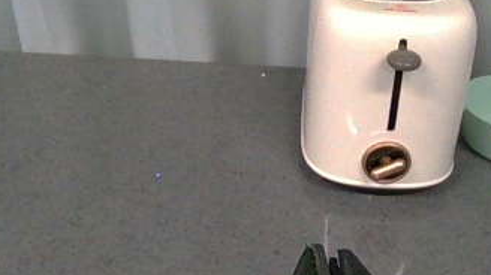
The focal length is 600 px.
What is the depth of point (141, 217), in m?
0.489
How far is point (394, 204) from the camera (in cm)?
51.3
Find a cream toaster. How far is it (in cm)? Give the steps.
Position in the image: (388, 54)
Edge pixels: (307, 61), (470, 74)
Size in the image = sqrt((470 - 307)^2 + (74 - 61)^2) = 164 px
Physical size: about 12.8 cm
Depth = focal length * physical size / size in the image = 600 * 12.8 / 164 = 46.8 cm
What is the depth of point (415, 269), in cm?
44.5
